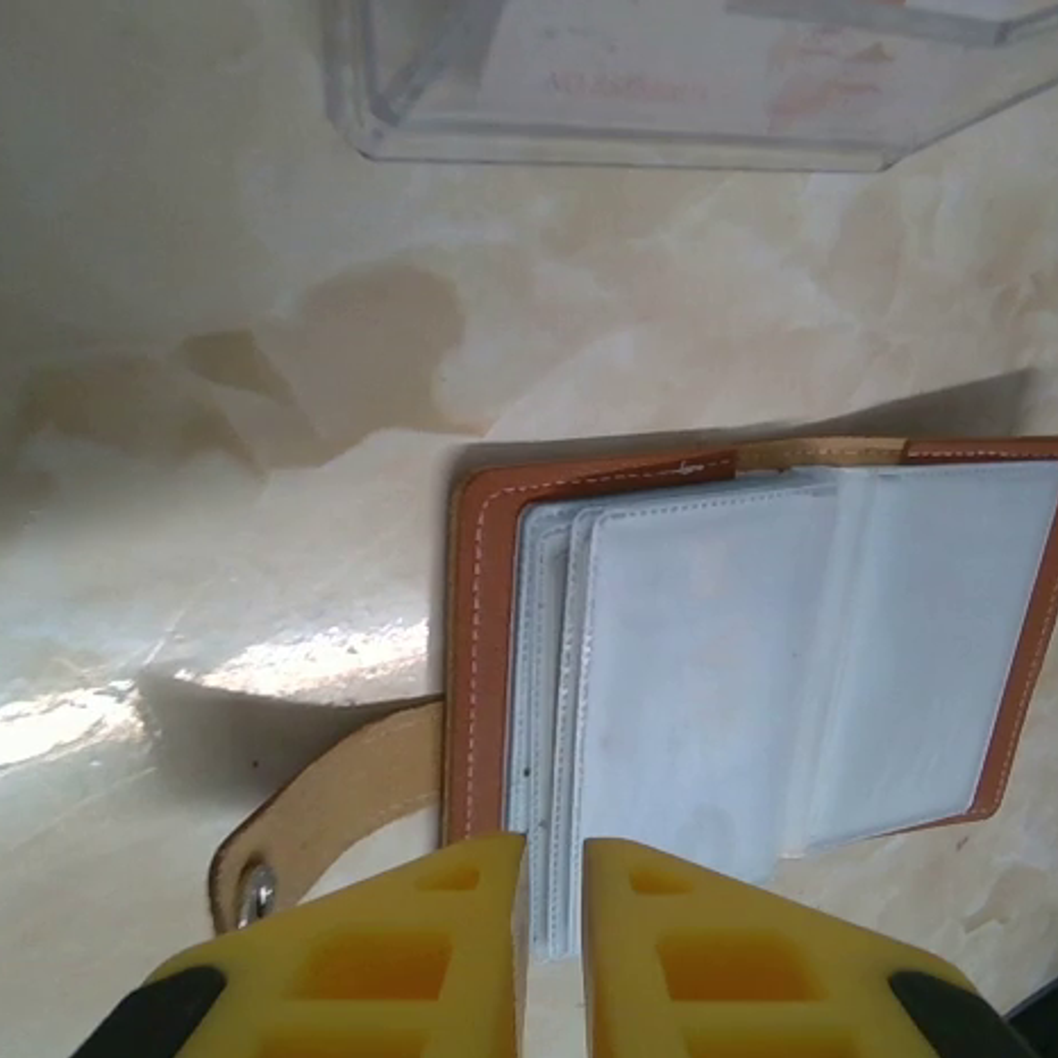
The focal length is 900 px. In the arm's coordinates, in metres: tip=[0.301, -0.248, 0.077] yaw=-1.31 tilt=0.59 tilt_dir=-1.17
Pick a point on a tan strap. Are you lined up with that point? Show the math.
Tan strap: pixel (375, 777)
Going straight down, the gripper lands at: (340, 646)
Gap right in the picture ≈ 0.003 m
Gap up in the picture ≈ -0.025 m
Picture right, in the arm's axes = (cos(yaw), sin(yaw)) = (cos(-1.31), sin(-1.31)) = (0.258, -0.966)
Picture up, in the arm's axes = (-sin(yaw), cos(yaw)) = (0.966, 0.258)
Move = gap right × picture right + gap up × picture up = 0.003 × (0.258, -0.966) + (-0.025) × (0.966, 0.258) = (-0.023, -0.009) m
New position = tip + move = (0.301, -0.248) + (-0.023, -0.009) = (0.278, -0.257) m
Distance to move = √((-0.023)² + (-0.009)²) = 0.025 m
Lined up (within 0.02 m)? 0.025 ≥ 0.02, so no
